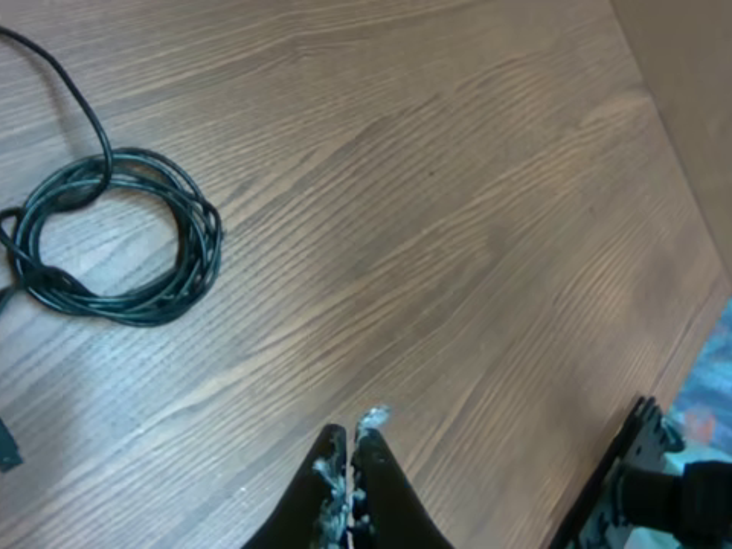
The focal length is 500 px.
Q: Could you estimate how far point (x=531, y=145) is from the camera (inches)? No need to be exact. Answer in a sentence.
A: The z-distance from the camera to point (x=531, y=145) is 25 inches.
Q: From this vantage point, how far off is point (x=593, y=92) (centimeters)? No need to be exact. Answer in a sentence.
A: Seen from the camera, point (x=593, y=92) lies at a depth of 75 centimeters.
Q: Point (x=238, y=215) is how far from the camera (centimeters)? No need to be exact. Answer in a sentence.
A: The range from the camera to point (x=238, y=215) is 40 centimeters.
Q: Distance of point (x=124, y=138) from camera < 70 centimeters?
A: Yep.
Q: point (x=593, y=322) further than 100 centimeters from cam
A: Nope.
